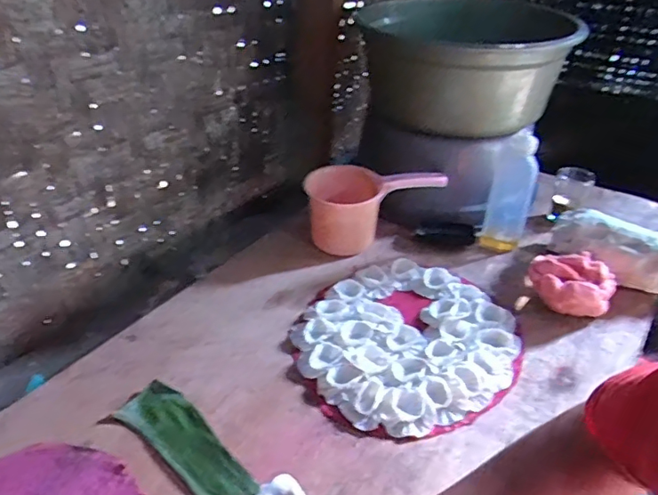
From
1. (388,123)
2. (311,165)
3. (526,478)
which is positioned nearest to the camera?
(526,478)

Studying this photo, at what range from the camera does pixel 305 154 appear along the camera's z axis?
130.5 centimetres

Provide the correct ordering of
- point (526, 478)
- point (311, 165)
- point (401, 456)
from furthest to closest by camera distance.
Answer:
1. point (311, 165)
2. point (401, 456)
3. point (526, 478)

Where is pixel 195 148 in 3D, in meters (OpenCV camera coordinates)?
(-0.259, -0.192, 1.032)

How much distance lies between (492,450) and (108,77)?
761mm

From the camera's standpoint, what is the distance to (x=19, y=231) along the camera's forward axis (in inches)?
31.21

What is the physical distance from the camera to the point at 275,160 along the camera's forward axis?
1.224 m

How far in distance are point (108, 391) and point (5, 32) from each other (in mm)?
479

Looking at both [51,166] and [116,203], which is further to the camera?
[116,203]

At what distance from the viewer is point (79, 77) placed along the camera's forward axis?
78.5 centimetres

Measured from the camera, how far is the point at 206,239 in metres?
1.114

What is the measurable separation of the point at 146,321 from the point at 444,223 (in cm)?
57.4

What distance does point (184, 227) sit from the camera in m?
1.071

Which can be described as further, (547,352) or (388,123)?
(388,123)

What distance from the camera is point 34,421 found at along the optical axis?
0.658m

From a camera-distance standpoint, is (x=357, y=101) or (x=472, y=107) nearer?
(x=472, y=107)

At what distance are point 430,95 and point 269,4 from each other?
14.15 inches

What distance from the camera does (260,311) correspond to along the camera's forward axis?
85.0 cm

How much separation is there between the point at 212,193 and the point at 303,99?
12.55 inches

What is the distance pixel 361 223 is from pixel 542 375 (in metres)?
0.376

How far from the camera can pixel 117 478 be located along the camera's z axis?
1.952 ft

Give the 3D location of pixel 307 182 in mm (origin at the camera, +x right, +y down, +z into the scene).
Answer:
(-38, -114, 926)

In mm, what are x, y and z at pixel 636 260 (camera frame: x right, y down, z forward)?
(478, 20, 828)
